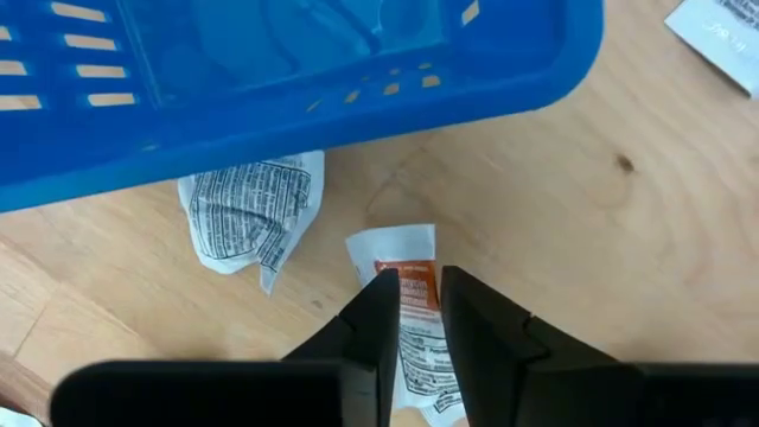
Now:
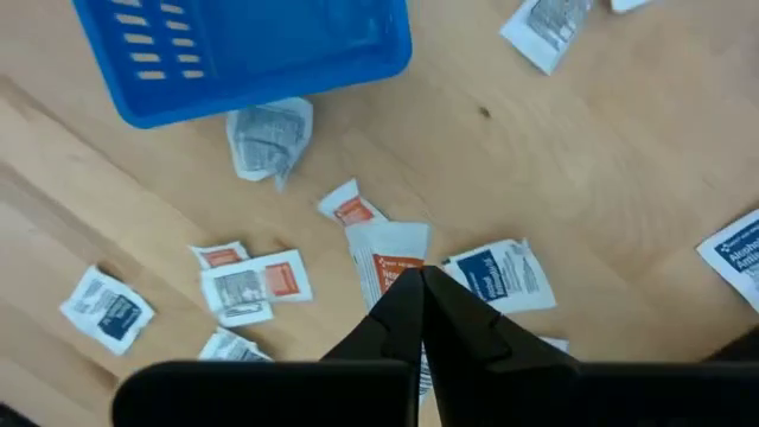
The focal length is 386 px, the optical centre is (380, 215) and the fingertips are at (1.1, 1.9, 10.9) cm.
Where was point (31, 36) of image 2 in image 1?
out of view
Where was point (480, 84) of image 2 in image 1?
[621, 116]
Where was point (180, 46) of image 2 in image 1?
[83, 49]
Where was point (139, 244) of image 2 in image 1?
[50, 359]
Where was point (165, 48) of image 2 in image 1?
[45, 51]
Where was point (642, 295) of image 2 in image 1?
out of view
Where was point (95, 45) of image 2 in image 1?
out of view
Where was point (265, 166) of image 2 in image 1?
[242, 251]
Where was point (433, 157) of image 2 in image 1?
[529, 236]
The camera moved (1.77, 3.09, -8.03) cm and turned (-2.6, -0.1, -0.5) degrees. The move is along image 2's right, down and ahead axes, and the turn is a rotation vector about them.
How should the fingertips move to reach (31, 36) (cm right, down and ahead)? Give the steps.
Same point in image 1: out of view, so can't triangulate
Depth ≈ 19.5 cm
Right of the camera ≈ -17.8 cm
Down from the camera ≈ -9.2 cm
Offset = (right, down, depth) - fingertips = (-17.8, -9.2, 19.5) - (1.1, 1.9, 10.9) = (-18.9, -11.1, 8.6) cm
Between the fingers? no
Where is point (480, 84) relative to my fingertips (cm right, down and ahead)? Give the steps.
Same point in image 1: (621, 116)
Lens distortion: small
Corrected for the turn = (621, 116) rotated by (2.6, 0.1, 0.5) degrees = (626, 99)
Parallax in x = 626 - 480 = 146 px
Pixels from centre = 626 - 380 = 246 px
Depth = (focal length × move right - pixels from centre × move ahead) / parallax = (386 × 1.77 - 246 × (-8.03)) / 146 = (683.22 - (-1975.38)) / 146 = 2658.6 / 146 = 18.2 cm
Right of the camera = (x - centre x) × depth / focal length = (480 - 380) × 18.2 / 386 = 4.7 cm
Down from the camera = (y - centre y) × depth / focal length = (84 - 215) × 18.2 / 386 = -6.2 cm
Offset = (right, down, depth) - fingertips = (4.7, -6.2, 18.2) - (1.1, 1.9, 10.9) = (3.6, -8.1, 7.3) cm
Between the fingers? no
